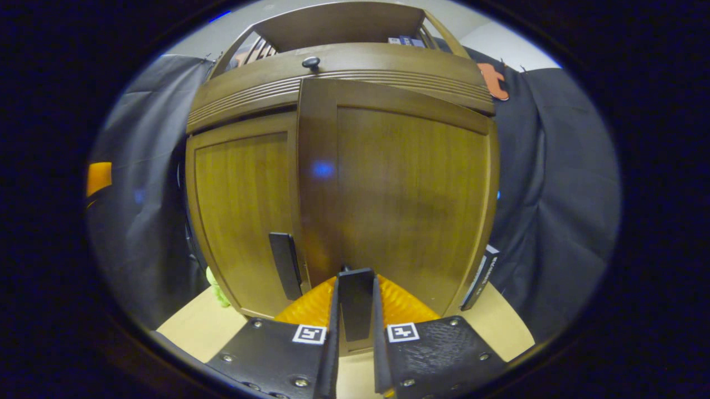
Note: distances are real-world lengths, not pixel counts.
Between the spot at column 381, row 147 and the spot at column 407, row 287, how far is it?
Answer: 16.3cm
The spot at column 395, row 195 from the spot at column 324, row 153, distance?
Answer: 6.6cm
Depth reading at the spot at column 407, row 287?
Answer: 16.7cm
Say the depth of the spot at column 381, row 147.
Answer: 12.8cm
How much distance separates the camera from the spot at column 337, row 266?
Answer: 14.4cm
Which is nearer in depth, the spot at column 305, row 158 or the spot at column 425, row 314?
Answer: the spot at column 425, row 314
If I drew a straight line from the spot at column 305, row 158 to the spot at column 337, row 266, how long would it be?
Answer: 10.3cm
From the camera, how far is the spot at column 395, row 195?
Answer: 14.0cm
